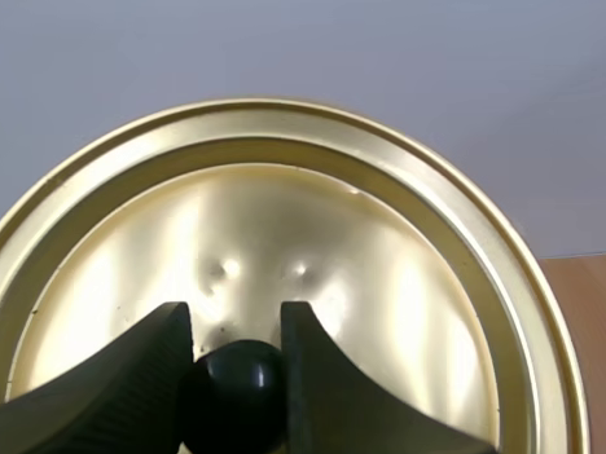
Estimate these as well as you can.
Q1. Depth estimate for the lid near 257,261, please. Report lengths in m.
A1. 0.154m from the camera.

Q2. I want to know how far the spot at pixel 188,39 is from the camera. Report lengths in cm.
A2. Depth: 37.0cm.

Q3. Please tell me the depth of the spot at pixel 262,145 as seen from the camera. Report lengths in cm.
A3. 15.8cm, roughly.

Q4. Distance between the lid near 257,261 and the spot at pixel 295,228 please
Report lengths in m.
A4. roughly 0.016m

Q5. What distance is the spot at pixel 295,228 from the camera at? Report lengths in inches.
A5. About 6.2in.

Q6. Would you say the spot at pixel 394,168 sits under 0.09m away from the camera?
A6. no

